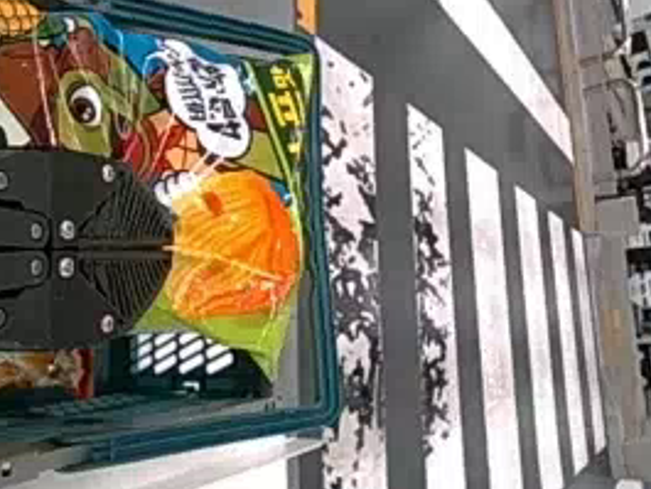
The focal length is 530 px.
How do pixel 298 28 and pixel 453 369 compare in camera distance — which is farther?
pixel 453 369

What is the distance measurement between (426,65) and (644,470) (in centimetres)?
491.6

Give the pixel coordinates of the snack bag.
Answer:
(241, 288)

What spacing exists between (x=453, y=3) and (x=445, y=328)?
2.05 meters

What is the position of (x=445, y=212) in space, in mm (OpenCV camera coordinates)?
(633, -168, 2787)

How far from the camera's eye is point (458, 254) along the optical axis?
2855 millimetres

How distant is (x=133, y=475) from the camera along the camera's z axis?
0.39 metres

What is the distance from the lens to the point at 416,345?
2345 mm

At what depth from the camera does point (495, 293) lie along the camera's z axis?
3.25m

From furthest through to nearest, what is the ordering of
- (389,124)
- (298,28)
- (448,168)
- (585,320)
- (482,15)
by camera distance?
(585,320) > (482,15) > (448,168) > (389,124) > (298,28)

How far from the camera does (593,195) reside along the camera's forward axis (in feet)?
19.21

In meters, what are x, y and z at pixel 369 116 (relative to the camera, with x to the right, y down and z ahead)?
(0.189, -0.546, 2.272)

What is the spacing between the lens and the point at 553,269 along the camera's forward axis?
4.49 m

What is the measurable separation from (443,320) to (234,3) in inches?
66.61

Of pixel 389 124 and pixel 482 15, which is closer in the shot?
pixel 389 124

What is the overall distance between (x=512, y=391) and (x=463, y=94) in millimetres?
1863

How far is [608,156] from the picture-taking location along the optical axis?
21.562 feet

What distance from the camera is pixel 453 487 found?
2451 mm
